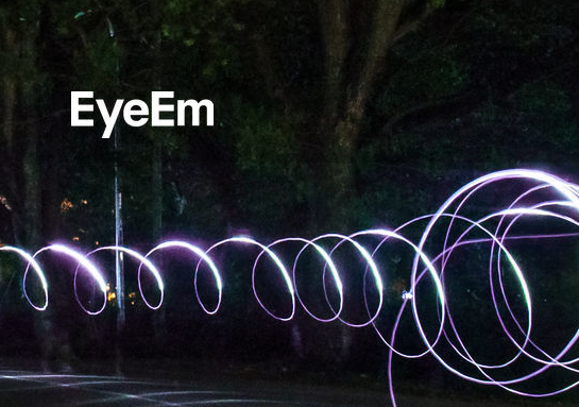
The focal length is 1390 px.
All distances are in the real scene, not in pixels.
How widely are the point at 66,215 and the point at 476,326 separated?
3275cm

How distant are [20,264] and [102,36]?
927 cm

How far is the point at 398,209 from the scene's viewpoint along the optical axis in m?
34.8

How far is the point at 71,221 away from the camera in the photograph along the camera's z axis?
5706cm

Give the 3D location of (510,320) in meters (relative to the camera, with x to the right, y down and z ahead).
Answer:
(4.07, 2.15, 26.04)

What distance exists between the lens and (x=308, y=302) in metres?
27.2

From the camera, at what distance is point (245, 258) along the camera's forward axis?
3475 cm

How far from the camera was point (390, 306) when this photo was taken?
29480 mm

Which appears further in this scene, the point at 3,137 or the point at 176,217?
the point at 176,217

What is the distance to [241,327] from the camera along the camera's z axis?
3130 centimetres

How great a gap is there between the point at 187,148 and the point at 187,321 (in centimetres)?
409

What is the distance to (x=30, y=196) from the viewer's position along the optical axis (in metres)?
32.0

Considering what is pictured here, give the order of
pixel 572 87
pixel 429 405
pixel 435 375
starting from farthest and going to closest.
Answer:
pixel 572 87
pixel 435 375
pixel 429 405

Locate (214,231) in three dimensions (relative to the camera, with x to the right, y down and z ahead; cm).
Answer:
(-246, 89, 4536)

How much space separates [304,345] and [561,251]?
19.1 feet

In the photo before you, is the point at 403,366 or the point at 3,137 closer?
the point at 403,366

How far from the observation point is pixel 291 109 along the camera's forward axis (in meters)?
26.8

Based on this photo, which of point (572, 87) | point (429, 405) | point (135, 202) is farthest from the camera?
point (135, 202)

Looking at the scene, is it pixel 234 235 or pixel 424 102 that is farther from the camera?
pixel 234 235

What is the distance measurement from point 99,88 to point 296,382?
8474mm

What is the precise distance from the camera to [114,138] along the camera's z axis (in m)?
33.1

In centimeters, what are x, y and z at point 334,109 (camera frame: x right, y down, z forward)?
(84, -175, 2608)

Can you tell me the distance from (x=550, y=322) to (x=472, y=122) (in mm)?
8537
